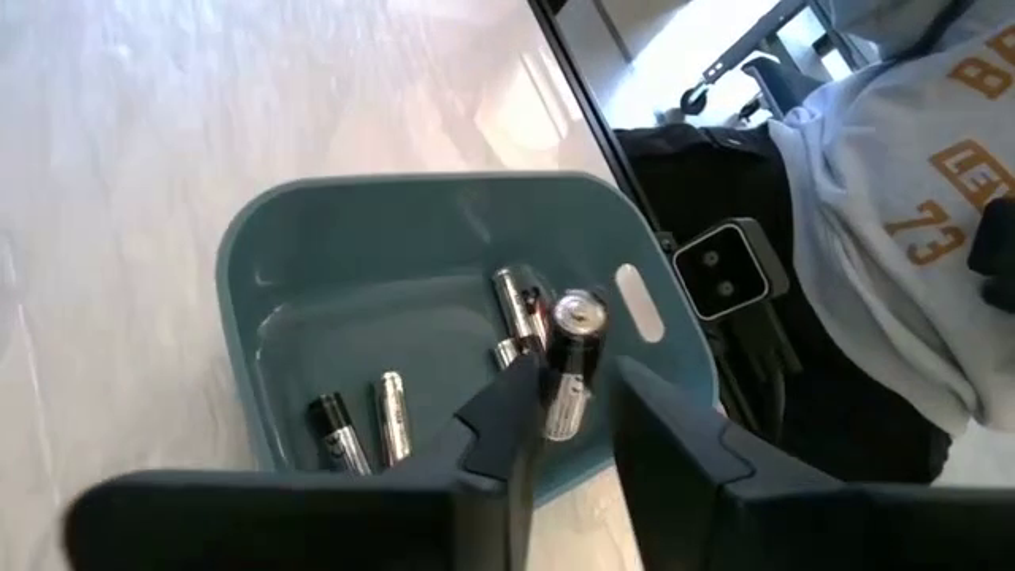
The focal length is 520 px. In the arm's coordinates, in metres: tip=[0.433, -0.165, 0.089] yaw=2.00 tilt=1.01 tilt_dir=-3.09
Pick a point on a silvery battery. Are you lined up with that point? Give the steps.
Silvery battery: at (566, 364)
Spot straight below the gripper: (408, 467)
Error right in the picture ≈ -0.009 m (measured parallel to the ground, though from here the point appears right of the landing spot)
Error up in the picture ≈ -0.005 m (measured parallel to the ground, though from here the point appears above the landing spot)
Picture right, in the arm's axes = (cos(yaw), sin(yaw)) = (cos(2.00), sin(2.00)) = (-0.416, 0.909)
Picture up, in the arm's axes = (-sin(yaw), cos(yaw)) = (-0.909, -0.416)
Move = error right · picture right + error up · picture up = -0.009 · (-0.416, 0.909) + (-0.005) · (-0.909, -0.416) = (0.008, -0.006) m
Target = tip + move = (0.433, -0.165) + (0.008, -0.006) = (0.441, -0.171) m
Distance to move = √(0.008² + (-0.006)²) = 0.010 m
Lined up (within 0.02 m)? 0.010 < 0.02, so yes
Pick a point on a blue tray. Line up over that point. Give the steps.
Blue tray: at (428, 332)
Spot straight below the gripper: (408, 467)
Error right in the picture ≈ 0.001 m
Error up in the picture ≈ 0.050 m
Picture right, in the arm's axes = (cos(yaw), sin(yaw)) = (cos(2.00), sin(2.00)) = (-0.416, 0.909)
Picture up, in the arm's axes = (-sin(yaw), cos(yaw)) = (-0.909, -0.416)
Move = error right · picture right + error up · picture up = 0.001 · (-0.416, 0.909) + 0.050 · (-0.909, -0.416) = (-0.046, -0.020) m
Target = tip + move = (0.433, -0.165) + (-0.046, -0.020) = (0.387, -0.185) m
Distance to move = √((-0.046)² + (-0.020)²) = 0.050 m
Lined up already (within 0.02 m)? 0.050 ≥ 0.02, so no
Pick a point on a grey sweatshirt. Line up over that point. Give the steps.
Grey sweatshirt: at (904, 189)
Spot straight below the gripper: (408, 467)
Error right in the picture ≈ 0.287 m
Error up in the picture ≈ 0.191 m
Picture right, in the arm's axes = (cos(yaw), sin(yaw)) = (cos(2.00), sin(2.00)) = (-0.416, 0.909)
Picture up, in the arm's axes = (-sin(yaw), cos(yaw)) = (-0.909, -0.416)
Move = error right · picture right + error up · picture up = 0.287 · (-0.416, 0.909) + 0.191 · (-0.909, -0.416) = (-0.293, 0.181) m
Target = tip + move = (0.433, -0.165) + (-0.293, 0.181) = (0.140, 0.016) m
Distance to move = √((-0.293)² + 0.181²) = 0.344 m
Lined up already (within 0.02 m)? 0.344 ≥ 0.02, so no
